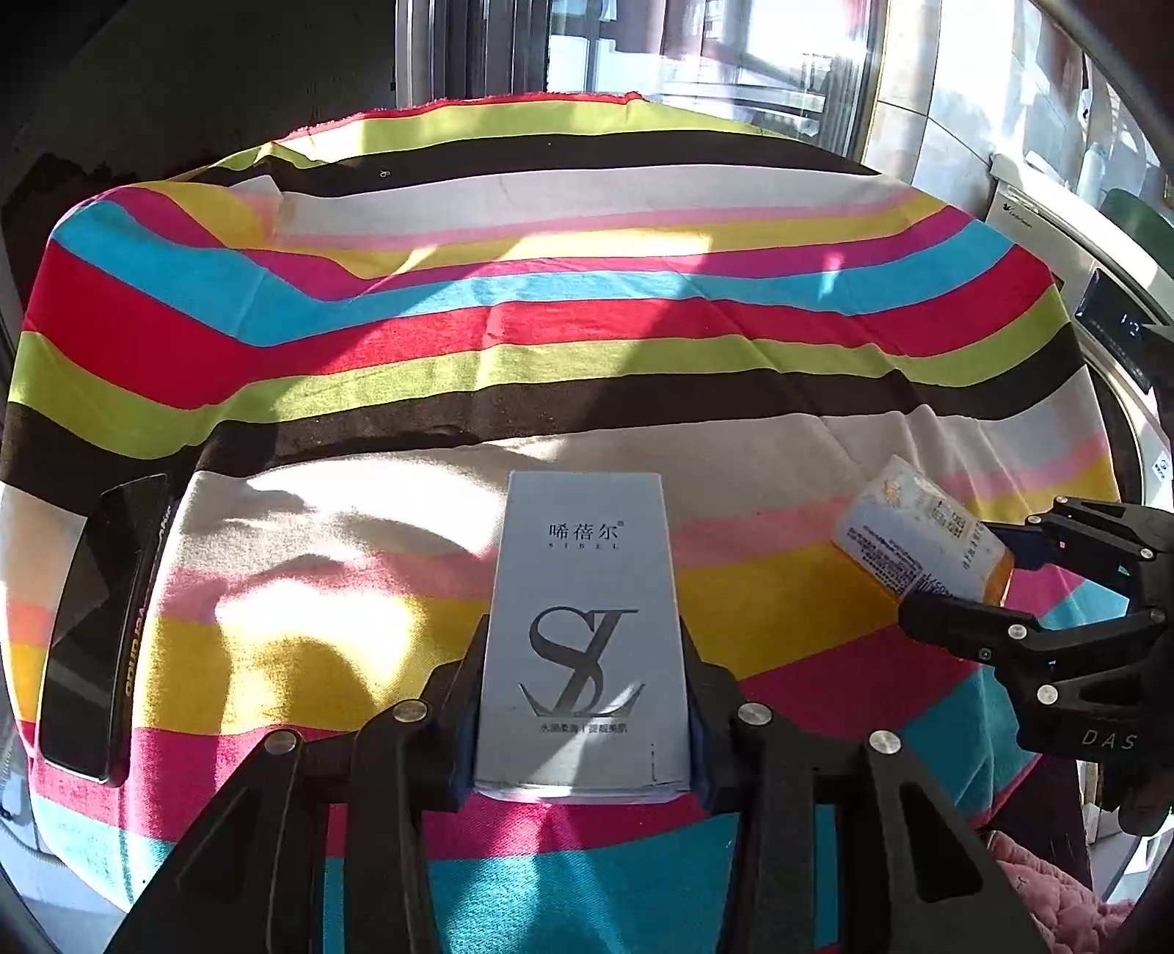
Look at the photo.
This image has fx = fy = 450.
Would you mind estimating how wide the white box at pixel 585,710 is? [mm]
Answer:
44 mm
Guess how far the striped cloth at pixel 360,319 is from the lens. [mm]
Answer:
315 mm
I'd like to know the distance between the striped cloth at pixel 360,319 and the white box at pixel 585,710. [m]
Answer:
0.347 m
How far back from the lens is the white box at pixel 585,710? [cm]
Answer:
8.8 cm
